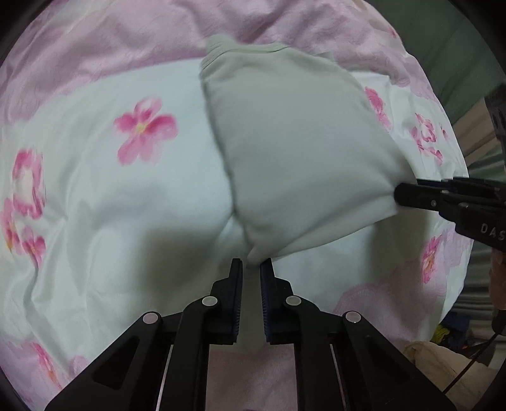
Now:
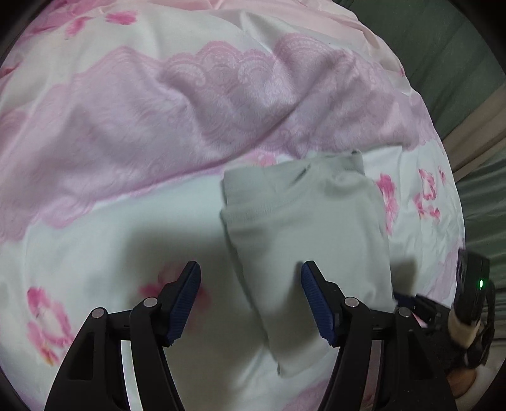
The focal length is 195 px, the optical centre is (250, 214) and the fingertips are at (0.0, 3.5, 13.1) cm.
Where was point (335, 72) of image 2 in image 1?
out of view
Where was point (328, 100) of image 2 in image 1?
[301, 17]
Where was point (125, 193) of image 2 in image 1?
[130, 69]
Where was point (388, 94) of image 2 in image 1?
[363, 24]
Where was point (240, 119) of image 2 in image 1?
[226, 21]
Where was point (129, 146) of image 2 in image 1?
[142, 35]
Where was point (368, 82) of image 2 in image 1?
[337, 9]
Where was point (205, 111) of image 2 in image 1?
[200, 16]
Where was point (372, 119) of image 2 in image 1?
[347, 37]
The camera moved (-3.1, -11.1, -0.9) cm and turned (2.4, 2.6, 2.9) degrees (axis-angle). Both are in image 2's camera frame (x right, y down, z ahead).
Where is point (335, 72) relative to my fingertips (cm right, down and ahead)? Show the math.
Match in image 1: out of view, so can't triangulate
Estimated depth ~ 12.3 cm
Right of the camera ~ 7.4 cm
Down from the camera ~ -12.3 cm
Offset = (right, down, depth) - fingertips = (7.4, -12.3, 12.3) - (0.0, 3.5, 13.1) = (7.4, -15.8, -0.8) cm
Would the fingertips close on that exact spot? no
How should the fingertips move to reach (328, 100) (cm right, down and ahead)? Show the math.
Match in image 1: (301, 17)
Lens distortion: too large to triangulate
Estimated depth ~ 14.3 cm
Right of the camera ~ 7.0 cm
Down from the camera ~ -10.2 cm
Offset = (right, down, depth) - fingertips = (7.0, -10.2, 14.3) - (0.0, 3.5, 13.1) = (7.0, -13.7, 1.2) cm
Would the fingertips close on that exact spot? no
